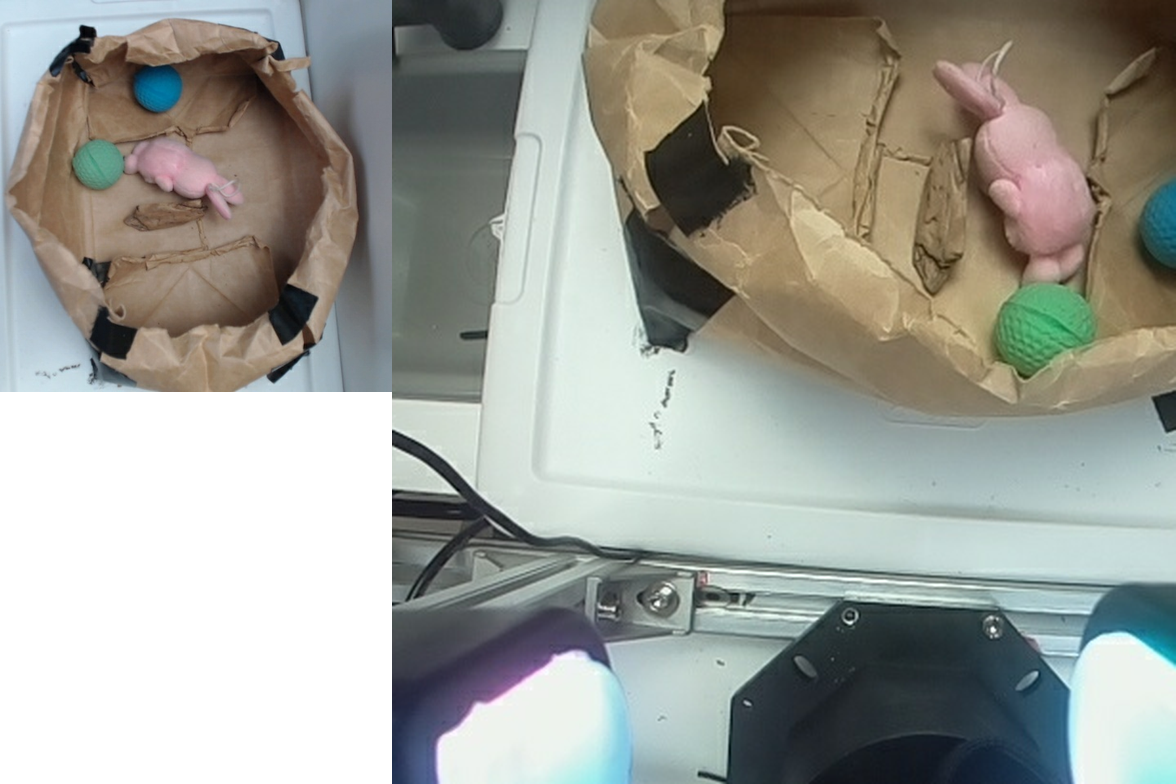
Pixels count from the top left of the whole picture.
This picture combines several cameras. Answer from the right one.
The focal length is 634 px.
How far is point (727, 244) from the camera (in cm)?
17.4
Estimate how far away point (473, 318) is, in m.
0.356
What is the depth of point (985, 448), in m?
0.278
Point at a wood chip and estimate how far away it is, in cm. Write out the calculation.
Pixel: (941, 226)
Endpoints: (935, 295), (949, 141)
Size in pixels = √((949 - 935)² + (295 - 141)²) = 155 px
Actual size ≈ 6.5 cm
Distance = focal length · actual size / size in pixels = 634 · 6.5 / 155 = 26.6 cm
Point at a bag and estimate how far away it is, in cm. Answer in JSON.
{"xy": [819, 261], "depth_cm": 16.4}
